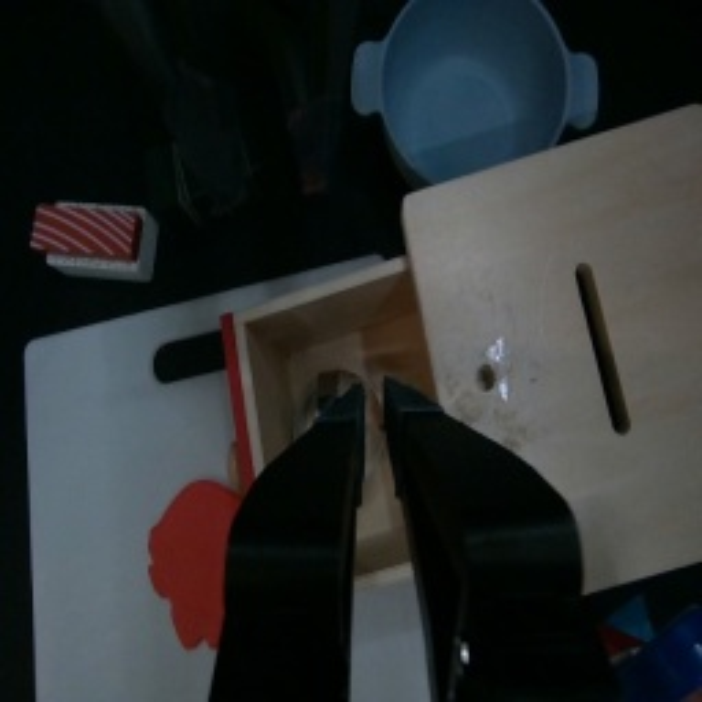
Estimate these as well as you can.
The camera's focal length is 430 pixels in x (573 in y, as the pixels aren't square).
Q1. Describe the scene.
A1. A dark gripper reaches over an open wooden drawer with something shiny inside, extending from a light wooden box with a slot in its top. A white board with a handle hole lies underneath, with a flat red shape on it. A blue bowl with two handles and a small red-and-white striped block sit nearby on a dark surface.

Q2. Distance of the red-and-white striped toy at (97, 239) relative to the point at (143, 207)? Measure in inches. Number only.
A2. 1.6

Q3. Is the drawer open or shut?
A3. Open

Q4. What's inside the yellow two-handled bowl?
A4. The bowl is blue, and it looks empty.

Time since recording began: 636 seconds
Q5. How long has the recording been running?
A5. The recording has been running for 636 seconds.

